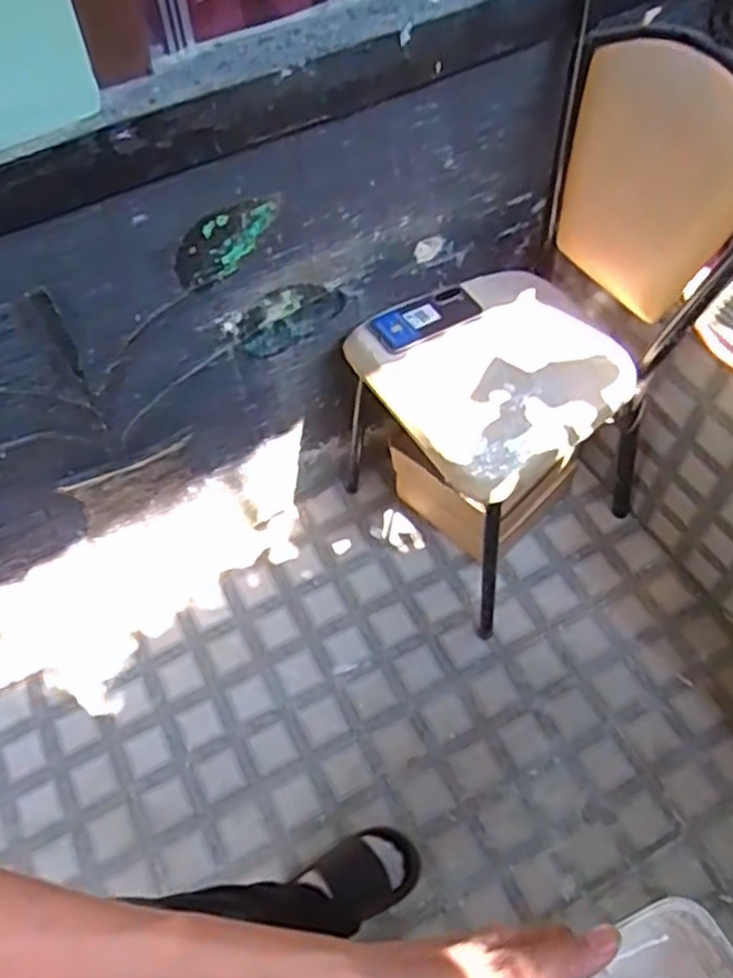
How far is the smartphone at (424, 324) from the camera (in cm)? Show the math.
Edge pixels: (376, 339), (469, 294)
Actual size across the line of sight ≈ 16.0 cm
Size in pixels = sqrt((469 - 376)^2 + (339 - 294)^2) = 103 px
Focal length ≈ 780 px
Depth = focal length * actual size / size in pixels = 780 * 16.0 / 103 = 121.2 cm
